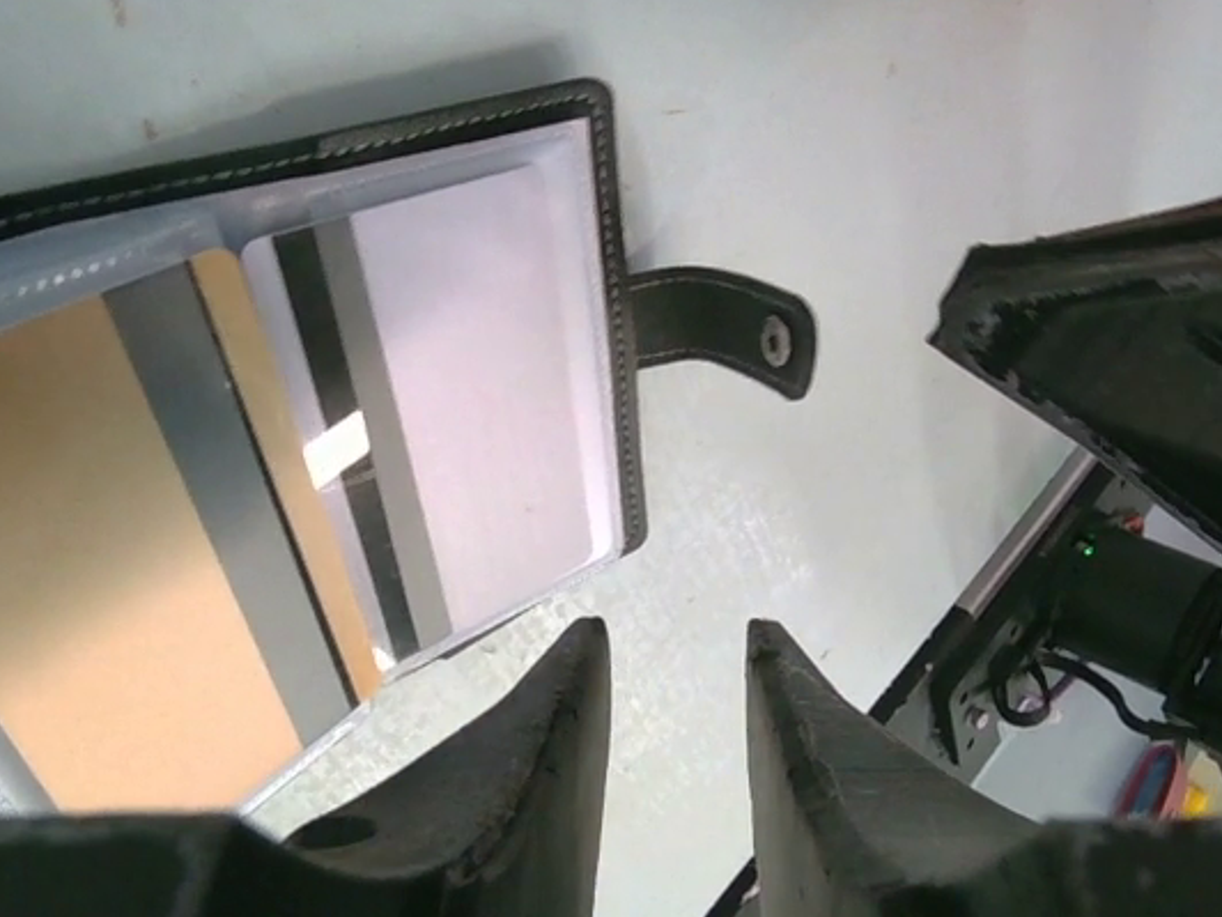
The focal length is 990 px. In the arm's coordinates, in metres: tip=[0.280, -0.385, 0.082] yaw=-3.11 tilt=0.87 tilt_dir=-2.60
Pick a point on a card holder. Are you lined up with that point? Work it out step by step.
Card holder: pixel (175, 430)
Going straight down, the gripper lands at: (452, 512)
Offset right in the picture ~ -0.046 m
Offset up in the picture ~ 0.032 m
Picture right, in the arm's axes = (cos(yaw), sin(yaw)) = (cos(-3.11), sin(-3.11)) = (-1.000, -0.032)
Picture up, in the arm's axes = (-sin(yaw), cos(yaw)) = (0.032, -1.000)
Move = offset right * picture right + offset up * picture up = -0.046 * (-1.000, -0.032) + 0.032 * (0.032, -1.000) = (0.047, -0.031) m
New position = tip + move = (0.280, -0.385) + (0.047, -0.031) = (0.327, -0.416) m
Length of the move = sqrt(0.047**2 + (-0.031)**2) = 0.056 m
Lined up (within 0.02 m)? 0.056 >= 0.02, so no
